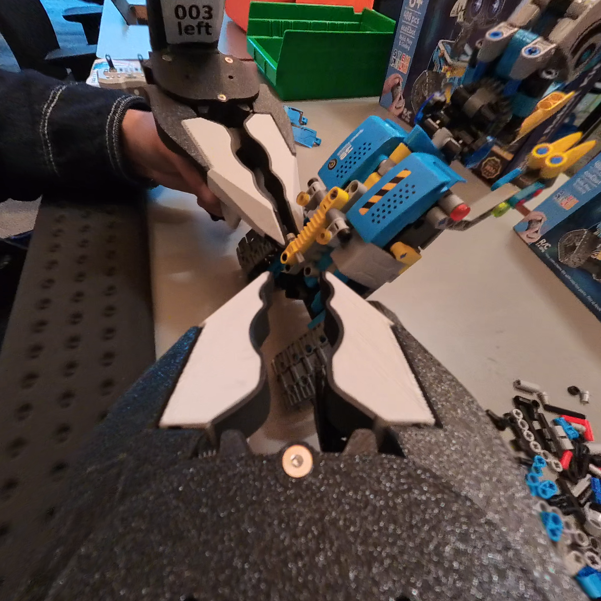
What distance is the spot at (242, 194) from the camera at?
roughly 6.1 inches
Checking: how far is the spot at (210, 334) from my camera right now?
roughly 3.5 inches
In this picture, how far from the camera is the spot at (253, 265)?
roughly 8.9 inches
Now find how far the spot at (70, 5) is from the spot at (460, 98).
roughly 180.0 inches
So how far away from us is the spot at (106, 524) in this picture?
roughly 1.7 inches
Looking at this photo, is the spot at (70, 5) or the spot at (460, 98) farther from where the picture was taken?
the spot at (70, 5)
